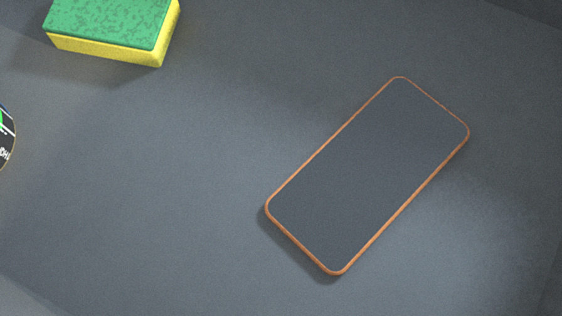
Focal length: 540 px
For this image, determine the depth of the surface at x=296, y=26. 17.9 inches
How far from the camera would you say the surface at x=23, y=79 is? 17.5 inches
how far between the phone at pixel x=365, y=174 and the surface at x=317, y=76 3.7 inches
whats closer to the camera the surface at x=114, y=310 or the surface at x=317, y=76 the surface at x=114, y=310
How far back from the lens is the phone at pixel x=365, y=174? 15.6 inches
